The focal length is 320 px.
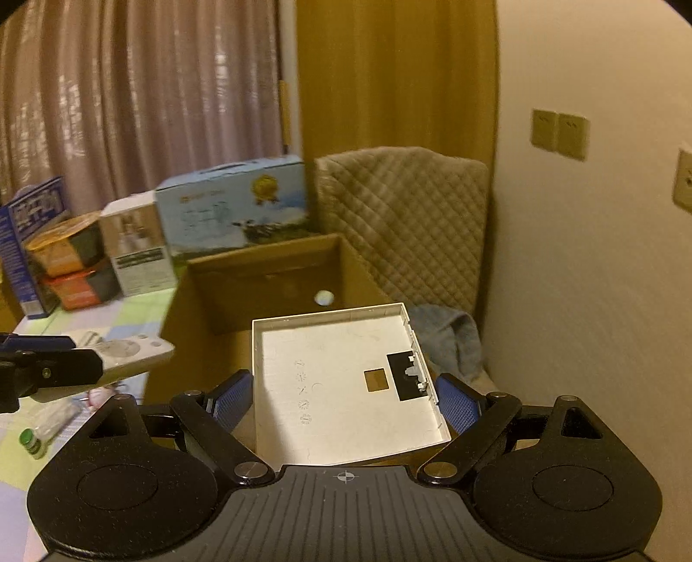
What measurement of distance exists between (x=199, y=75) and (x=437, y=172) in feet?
3.949

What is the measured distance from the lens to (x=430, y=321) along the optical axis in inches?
30.77

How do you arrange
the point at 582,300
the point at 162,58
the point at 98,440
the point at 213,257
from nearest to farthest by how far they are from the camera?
the point at 98,440, the point at 213,257, the point at 582,300, the point at 162,58

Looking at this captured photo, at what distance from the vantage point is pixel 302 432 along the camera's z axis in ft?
0.416

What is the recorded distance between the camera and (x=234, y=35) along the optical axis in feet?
3.371

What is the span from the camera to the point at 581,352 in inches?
21.77

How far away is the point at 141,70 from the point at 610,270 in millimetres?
1839

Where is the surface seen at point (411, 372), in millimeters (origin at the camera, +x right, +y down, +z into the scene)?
(32, 34, 147)

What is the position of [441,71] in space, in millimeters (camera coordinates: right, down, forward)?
(231, -537, 600)

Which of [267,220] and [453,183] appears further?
[453,183]

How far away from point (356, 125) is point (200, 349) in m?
0.563

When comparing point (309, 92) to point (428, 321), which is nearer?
point (309, 92)

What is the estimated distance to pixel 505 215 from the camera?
757 mm

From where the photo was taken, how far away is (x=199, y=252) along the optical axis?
56.7 cm

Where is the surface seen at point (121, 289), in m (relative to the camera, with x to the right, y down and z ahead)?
(-0.486, -0.022, 0.593)

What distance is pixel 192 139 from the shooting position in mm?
1246

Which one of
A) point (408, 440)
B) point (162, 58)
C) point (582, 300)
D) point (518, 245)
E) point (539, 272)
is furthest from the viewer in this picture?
point (162, 58)

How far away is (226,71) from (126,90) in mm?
502

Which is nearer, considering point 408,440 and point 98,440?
point 98,440

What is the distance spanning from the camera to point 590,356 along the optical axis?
527 mm

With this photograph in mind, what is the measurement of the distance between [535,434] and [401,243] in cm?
69.4

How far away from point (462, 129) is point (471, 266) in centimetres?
35.6

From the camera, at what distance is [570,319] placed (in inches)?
22.99
